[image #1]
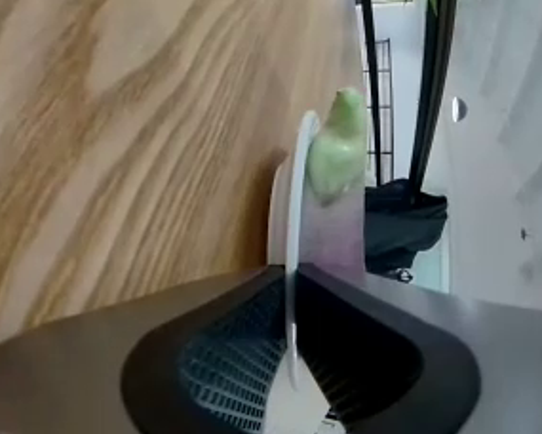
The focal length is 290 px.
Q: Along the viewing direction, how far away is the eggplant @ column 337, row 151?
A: Around 11.7 cm.
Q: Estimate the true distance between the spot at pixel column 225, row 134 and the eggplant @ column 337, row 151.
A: Around 4.8 cm.
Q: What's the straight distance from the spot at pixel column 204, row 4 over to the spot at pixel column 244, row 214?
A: Around 8.3 cm.
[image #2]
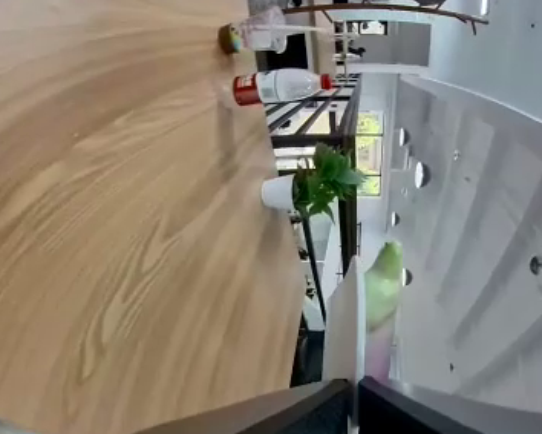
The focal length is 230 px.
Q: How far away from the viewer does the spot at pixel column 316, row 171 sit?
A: Around 58.5 cm.
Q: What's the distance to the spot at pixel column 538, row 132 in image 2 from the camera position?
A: Around 76.0 cm.
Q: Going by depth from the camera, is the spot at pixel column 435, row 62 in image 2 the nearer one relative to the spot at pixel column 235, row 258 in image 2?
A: No.
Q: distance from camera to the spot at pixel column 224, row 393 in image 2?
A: Around 41.0 cm.
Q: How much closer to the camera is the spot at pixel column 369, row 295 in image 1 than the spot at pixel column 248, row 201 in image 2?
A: 51.5 cm.
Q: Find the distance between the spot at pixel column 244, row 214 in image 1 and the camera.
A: Around 12.3 cm.
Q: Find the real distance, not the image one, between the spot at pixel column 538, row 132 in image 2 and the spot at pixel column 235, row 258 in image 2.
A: Around 167.8 cm.
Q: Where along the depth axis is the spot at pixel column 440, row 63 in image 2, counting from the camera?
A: Around 325.8 cm.
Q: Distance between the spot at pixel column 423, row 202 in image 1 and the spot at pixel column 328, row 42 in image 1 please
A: Around 130.2 cm.
